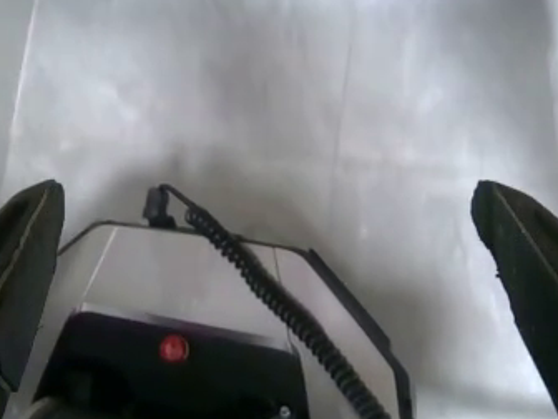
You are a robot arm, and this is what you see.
Measured from the camera, the surface at (326,246) is 76.4 centimetres away.
The surface at (414,301) sits 73.1 centimetres from the camera.
The z-distance from the camera to the surface at (166,97) is 83.9 centimetres.
The camera sees the surface at (70,383) at a depth of 59.3 centimetres.
As far as I can tell, the surface at (553,167) is 71.6 centimetres from the camera.
The surface at (93,366) lies at roughly 58.0 centimetres from the camera.
The z-distance from the camera to the surface at (344,85) is 78.9 centimetres.
The surface at (166,97) and the surface at (93,366) sit about 43.6 centimetres from each other.
